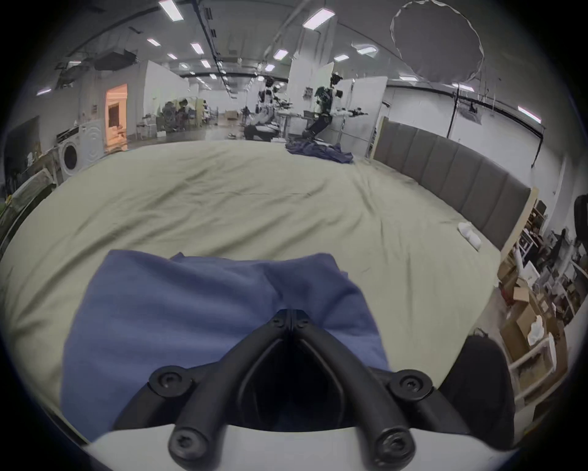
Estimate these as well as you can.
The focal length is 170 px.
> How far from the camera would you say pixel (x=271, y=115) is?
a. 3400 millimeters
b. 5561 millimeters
a
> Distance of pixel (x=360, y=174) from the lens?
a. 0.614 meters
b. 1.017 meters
a
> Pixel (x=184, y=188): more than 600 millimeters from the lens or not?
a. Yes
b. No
b
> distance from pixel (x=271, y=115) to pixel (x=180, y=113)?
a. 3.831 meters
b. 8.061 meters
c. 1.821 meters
a
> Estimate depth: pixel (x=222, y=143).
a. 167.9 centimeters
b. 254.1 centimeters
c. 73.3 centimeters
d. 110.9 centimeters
c
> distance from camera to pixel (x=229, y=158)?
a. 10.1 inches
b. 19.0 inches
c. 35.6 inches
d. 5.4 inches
b
